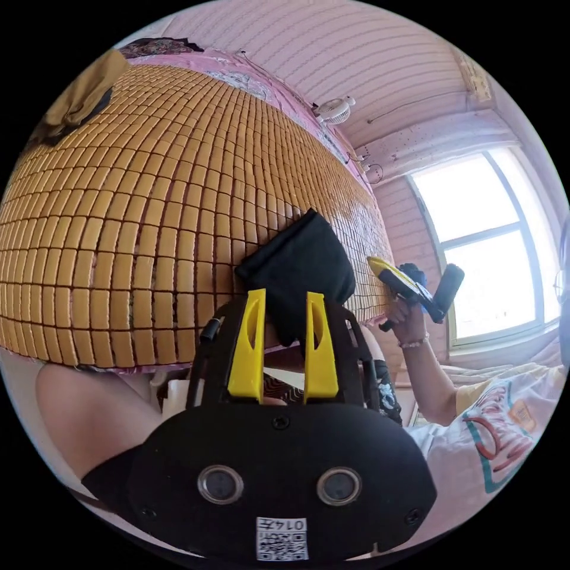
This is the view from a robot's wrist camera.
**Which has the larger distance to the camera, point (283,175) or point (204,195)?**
point (283,175)

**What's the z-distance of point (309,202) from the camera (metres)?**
0.387m

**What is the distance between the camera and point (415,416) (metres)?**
0.669m

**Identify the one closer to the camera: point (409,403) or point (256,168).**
point (256,168)

